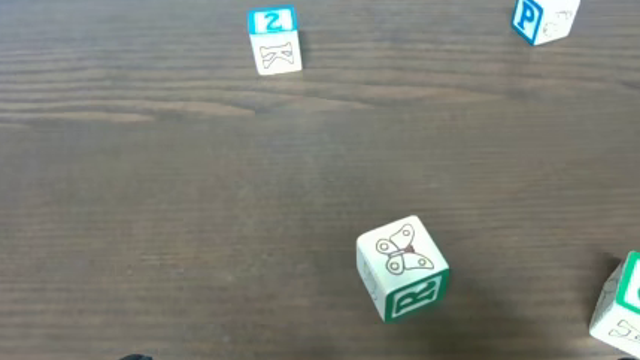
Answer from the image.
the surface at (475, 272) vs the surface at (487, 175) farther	surface at (487, 175)
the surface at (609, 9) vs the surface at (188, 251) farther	surface at (609, 9)
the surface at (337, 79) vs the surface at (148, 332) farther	surface at (337, 79)
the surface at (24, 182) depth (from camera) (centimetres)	28.7
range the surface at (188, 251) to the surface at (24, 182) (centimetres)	11.1
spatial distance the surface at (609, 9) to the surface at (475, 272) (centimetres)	26.5
